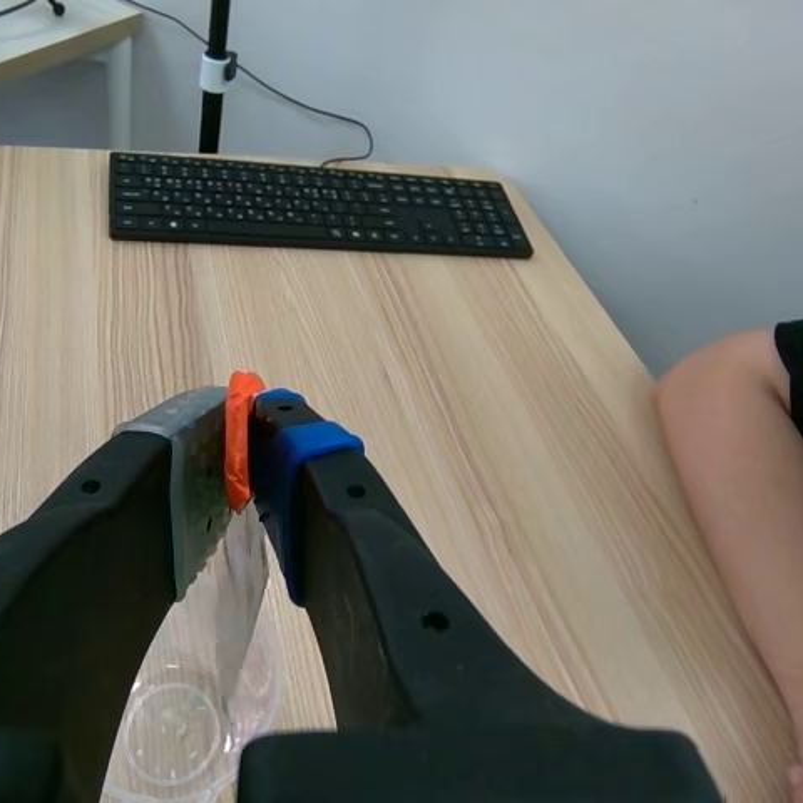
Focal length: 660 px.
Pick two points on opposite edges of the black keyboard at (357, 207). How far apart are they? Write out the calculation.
Real size ≈ 40.7 cm
Opposite edges: (110, 195), (516, 216)
Apparent size = √((516 − 110)² + (216 − 195)²) = 407 px
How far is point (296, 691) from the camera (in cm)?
35.4
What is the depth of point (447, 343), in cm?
55.8
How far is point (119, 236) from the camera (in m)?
0.562
